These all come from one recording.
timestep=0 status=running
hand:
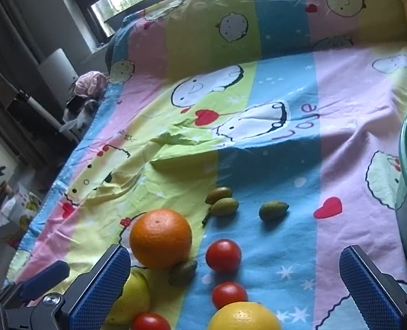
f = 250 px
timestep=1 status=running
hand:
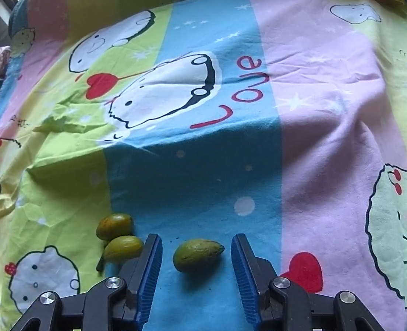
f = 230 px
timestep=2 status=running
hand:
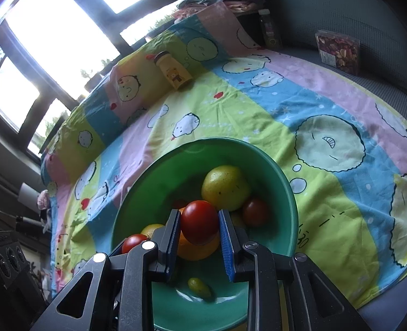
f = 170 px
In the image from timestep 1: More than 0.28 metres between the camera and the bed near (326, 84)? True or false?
false
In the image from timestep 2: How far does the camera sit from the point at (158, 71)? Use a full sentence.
The picture puts the point at (158, 71) at a depth of 0.484 metres.
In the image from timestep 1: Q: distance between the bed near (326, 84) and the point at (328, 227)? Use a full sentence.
Between the bed near (326, 84) and the point at (328, 227), the distance is 0.100 metres.
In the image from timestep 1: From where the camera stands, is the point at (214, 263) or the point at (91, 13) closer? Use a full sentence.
In the depth comparison of the point at (214, 263) and the point at (91, 13), the closer one is the point at (214, 263).
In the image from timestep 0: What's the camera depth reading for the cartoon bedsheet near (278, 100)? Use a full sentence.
The distance from the camera to the cartoon bedsheet near (278, 100) is 0.352 metres.
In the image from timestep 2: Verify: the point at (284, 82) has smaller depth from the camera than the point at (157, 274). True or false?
false
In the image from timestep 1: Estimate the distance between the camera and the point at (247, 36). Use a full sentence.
The range from the camera to the point at (247, 36) is 0.202 metres.
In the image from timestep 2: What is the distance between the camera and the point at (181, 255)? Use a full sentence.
The distance from the camera to the point at (181, 255) is 0.160 metres.
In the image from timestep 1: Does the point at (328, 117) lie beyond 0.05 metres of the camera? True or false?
true
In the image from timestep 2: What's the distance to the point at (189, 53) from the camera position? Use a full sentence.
The distance between the camera and the point at (189, 53) comes out to 0.481 metres.
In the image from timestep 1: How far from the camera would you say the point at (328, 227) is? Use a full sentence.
The point at (328, 227) sits 0.104 metres from the camera.
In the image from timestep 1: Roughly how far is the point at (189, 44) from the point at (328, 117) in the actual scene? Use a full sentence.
The distance of the point at (189, 44) from the point at (328, 117) is about 0.179 metres.
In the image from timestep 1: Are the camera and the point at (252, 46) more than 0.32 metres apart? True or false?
false
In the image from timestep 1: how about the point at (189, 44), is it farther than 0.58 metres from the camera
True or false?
false
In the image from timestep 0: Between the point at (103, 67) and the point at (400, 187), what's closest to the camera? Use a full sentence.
Of the point at (400, 187) and the point at (103, 67), the one nearer the lens is the point at (400, 187).
